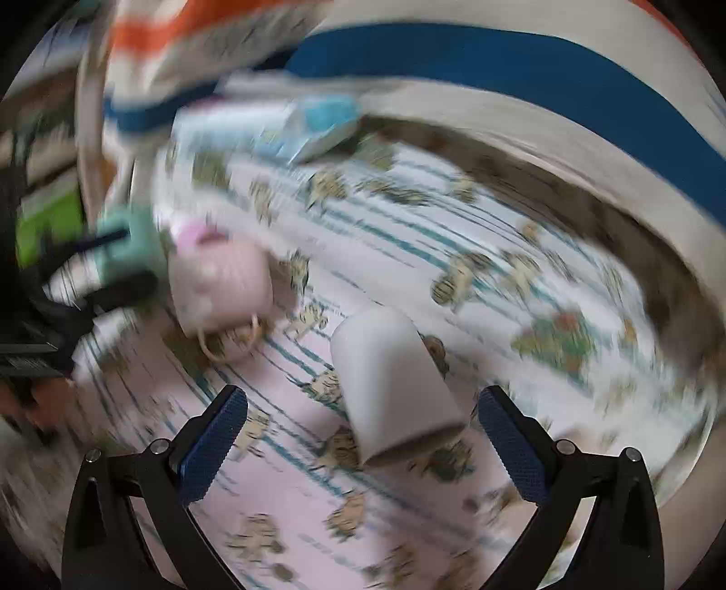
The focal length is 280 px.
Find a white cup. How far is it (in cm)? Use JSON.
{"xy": [404, 412], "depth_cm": 16.2}
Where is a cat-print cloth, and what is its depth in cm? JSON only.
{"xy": [510, 302], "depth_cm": 18.8}
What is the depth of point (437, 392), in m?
0.175
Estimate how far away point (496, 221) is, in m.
0.218
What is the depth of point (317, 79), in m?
0.227
